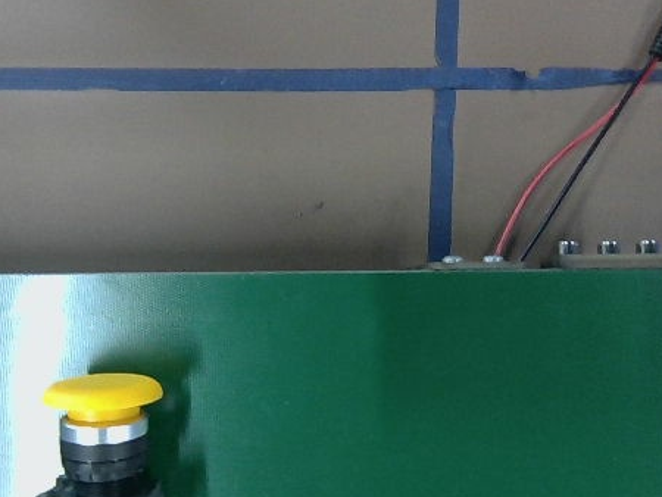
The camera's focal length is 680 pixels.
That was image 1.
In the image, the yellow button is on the left.
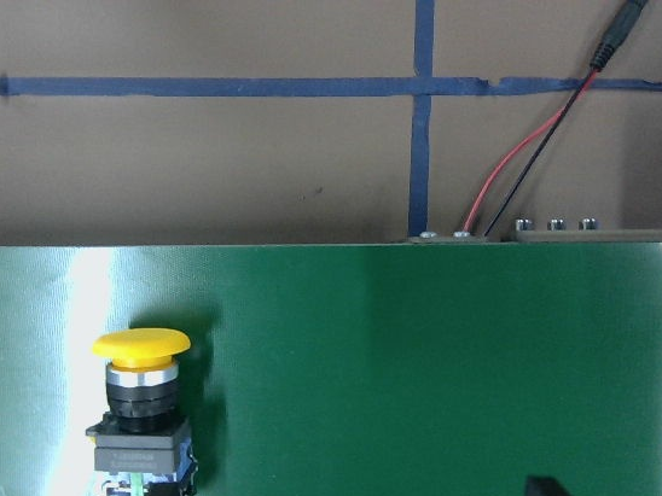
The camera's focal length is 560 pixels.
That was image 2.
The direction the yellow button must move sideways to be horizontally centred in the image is right.
